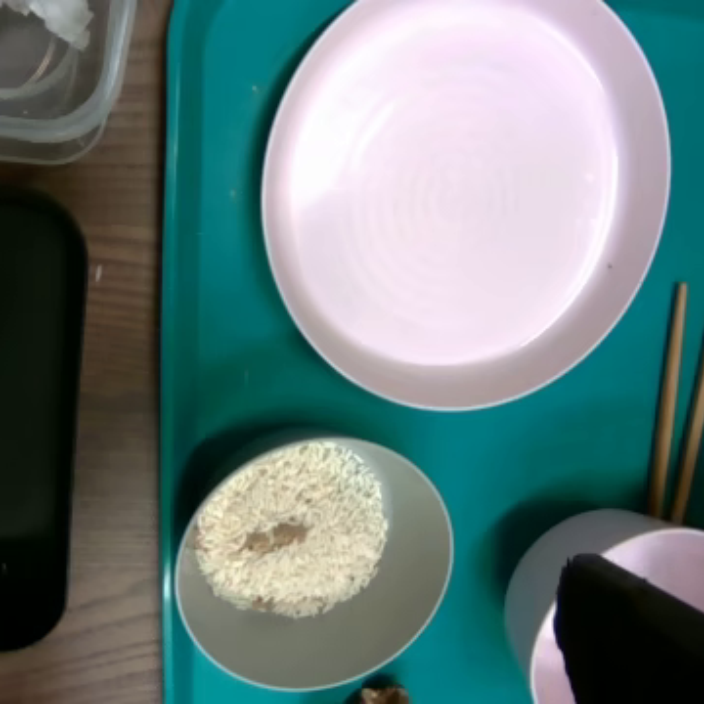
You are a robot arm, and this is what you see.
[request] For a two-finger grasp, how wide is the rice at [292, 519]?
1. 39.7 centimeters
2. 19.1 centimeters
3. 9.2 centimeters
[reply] 3.
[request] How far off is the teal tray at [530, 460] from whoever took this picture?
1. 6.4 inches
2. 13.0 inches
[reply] 2.
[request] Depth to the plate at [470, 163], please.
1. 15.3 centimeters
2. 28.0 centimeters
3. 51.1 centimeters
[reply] 2.
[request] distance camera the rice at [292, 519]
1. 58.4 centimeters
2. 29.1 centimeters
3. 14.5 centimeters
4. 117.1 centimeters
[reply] 2.
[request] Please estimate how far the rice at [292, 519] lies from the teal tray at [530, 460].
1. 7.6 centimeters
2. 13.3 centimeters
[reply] 2.
